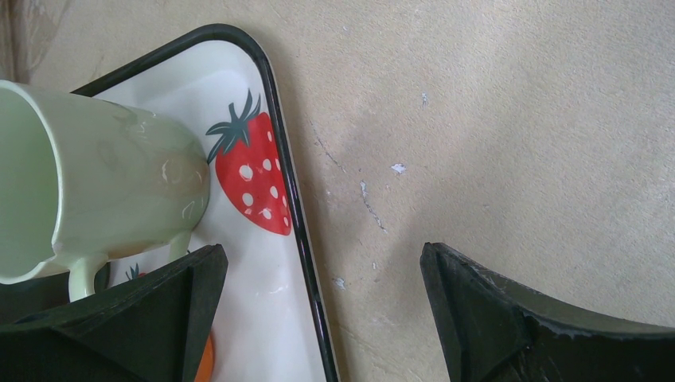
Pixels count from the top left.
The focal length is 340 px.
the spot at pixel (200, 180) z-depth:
0.205 metres
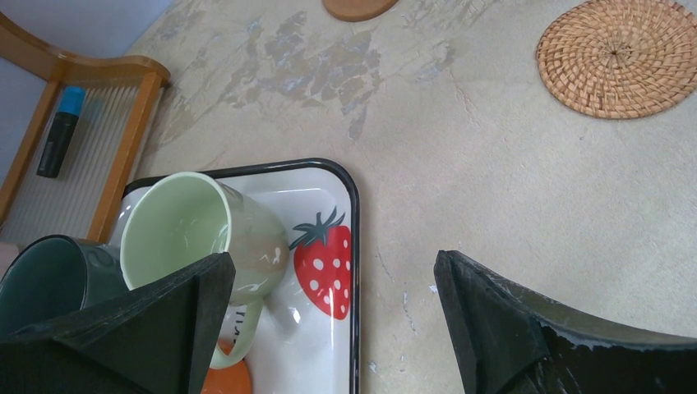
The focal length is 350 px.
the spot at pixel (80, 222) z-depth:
0.355 metres
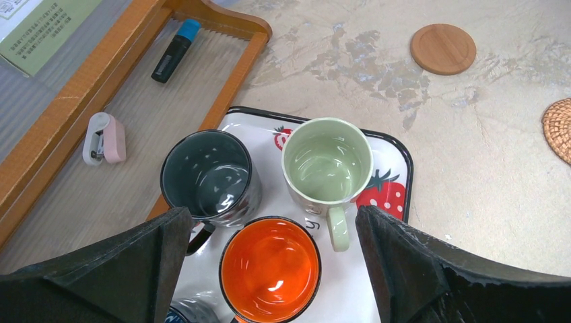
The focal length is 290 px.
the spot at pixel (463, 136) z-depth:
0.370 metres
